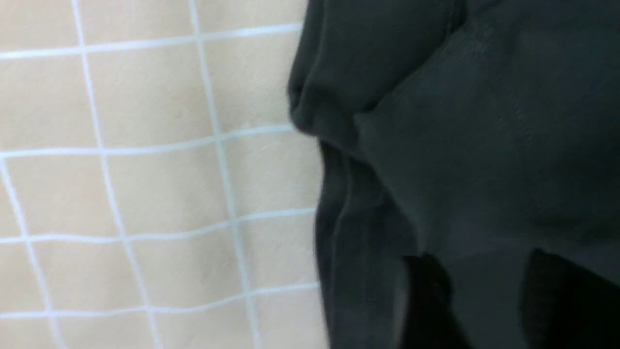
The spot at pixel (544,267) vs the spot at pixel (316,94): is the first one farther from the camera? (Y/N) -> N
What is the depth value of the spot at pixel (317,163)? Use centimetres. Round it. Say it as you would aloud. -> eighteen centimetres
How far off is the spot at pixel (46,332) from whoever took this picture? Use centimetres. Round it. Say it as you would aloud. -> twenty centimetres
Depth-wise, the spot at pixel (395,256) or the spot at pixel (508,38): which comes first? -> the spot at pixel (508,38)
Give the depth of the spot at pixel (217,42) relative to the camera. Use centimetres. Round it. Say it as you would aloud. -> sixteen centimetres
